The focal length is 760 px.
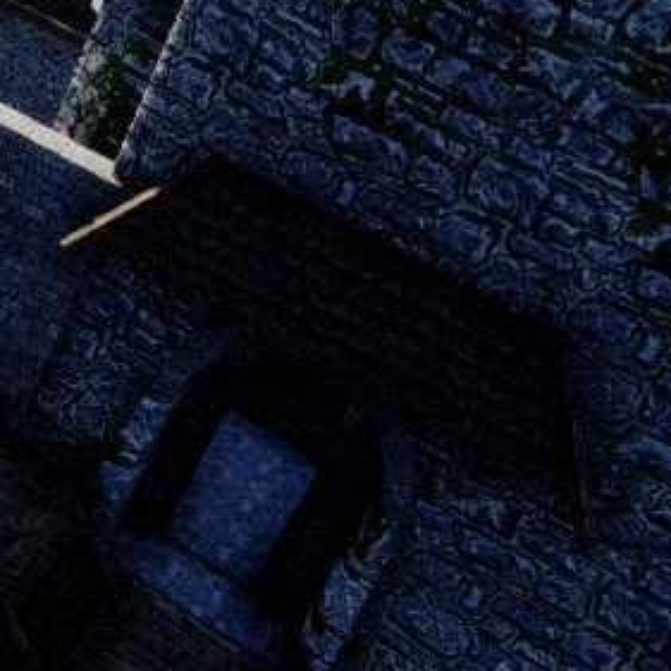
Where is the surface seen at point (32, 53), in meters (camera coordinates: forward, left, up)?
(23.29, 10.06, 9.44)

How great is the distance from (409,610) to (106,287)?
5411 millimetres

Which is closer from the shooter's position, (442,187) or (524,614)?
(442,187)

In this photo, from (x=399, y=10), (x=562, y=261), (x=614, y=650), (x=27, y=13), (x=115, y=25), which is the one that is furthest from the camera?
(x=27, y=13)

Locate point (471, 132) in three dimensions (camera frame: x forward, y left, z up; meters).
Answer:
(8.48, -1.39, 2.21)

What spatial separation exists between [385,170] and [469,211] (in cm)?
99

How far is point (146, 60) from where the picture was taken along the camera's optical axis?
13345 mm

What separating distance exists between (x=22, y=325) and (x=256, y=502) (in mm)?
5675

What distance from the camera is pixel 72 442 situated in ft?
33.1

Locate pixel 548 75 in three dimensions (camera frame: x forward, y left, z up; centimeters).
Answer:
(826, -212, 272)

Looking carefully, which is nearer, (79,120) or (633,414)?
(633,414)

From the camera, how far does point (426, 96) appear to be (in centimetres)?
842

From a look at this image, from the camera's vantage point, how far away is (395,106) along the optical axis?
847 cm

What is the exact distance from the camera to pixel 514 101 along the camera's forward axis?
8.36 metres

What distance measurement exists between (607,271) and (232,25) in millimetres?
4833

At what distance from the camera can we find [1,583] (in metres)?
7.82

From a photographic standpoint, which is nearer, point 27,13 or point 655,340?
point 655,340

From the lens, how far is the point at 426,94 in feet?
27.6

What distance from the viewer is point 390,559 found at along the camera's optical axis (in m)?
9.95

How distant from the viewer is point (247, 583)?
11596 mm

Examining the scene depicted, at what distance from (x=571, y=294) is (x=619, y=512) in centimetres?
247

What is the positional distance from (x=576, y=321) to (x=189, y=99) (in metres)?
4.93

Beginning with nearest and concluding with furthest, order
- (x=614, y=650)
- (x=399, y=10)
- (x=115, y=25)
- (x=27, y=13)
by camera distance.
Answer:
1. (x=399, y=10)
2. (x=614, y=650)
3. (x=115, y=25)
4. (x=27, y=13)
